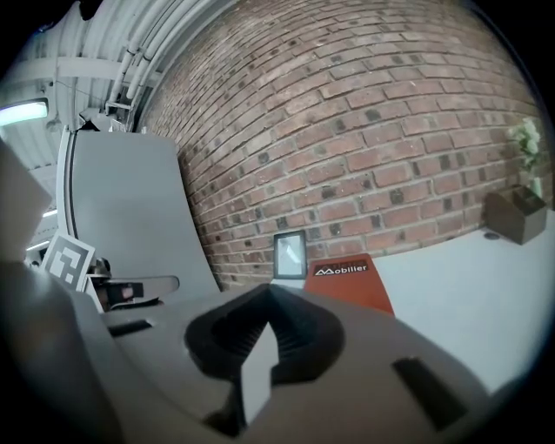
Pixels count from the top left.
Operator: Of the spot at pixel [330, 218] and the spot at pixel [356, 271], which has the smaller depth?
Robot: spot at pixel [356, 271]
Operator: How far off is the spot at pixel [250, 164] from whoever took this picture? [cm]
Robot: 44.4
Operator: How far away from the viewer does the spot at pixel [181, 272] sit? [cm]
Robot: 47.4
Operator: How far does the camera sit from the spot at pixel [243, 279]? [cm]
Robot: 61.0
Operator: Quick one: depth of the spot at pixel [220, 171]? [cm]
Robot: 50.7
